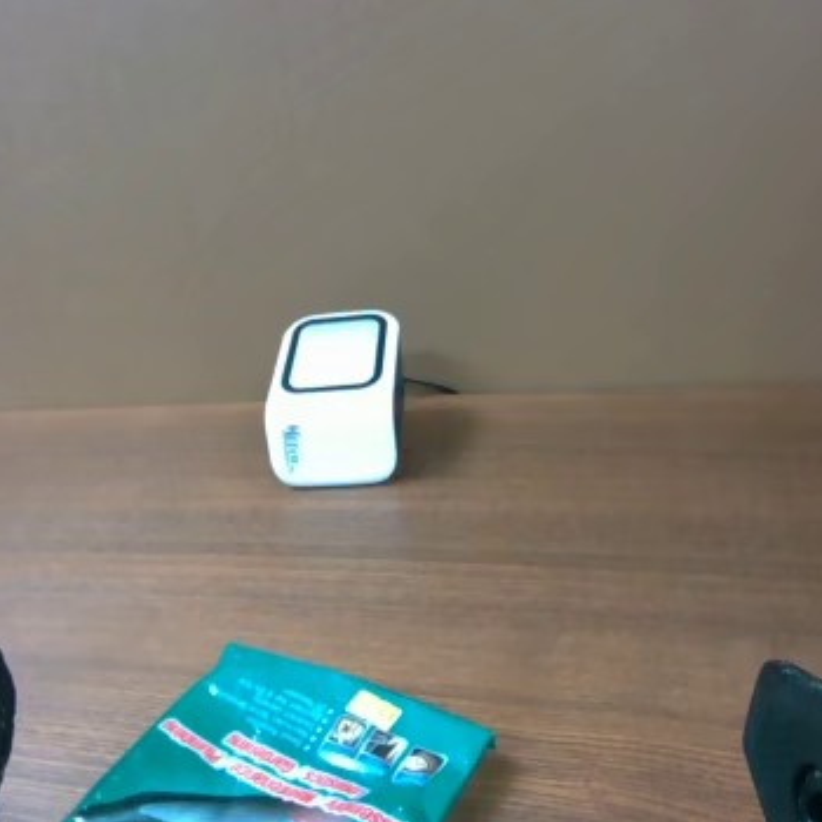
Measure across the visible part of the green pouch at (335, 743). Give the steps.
True size ~ 14.4 cm
Endpoints: (137, 743), (492, 743)
Size in the image = 492 - 137 = 355 px
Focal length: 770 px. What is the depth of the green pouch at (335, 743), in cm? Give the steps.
Depth = focal length * true size / size in the image = 770 * 14.4 / 355 = 31.2 cm
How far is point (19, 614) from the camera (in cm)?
44.3
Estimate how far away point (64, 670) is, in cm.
39.2
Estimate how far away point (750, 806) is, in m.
0.271
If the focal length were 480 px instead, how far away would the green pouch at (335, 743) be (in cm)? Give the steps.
Depth = focal length * true size / size in the image = 480 * 14.4 / 355 = 19.5 cm
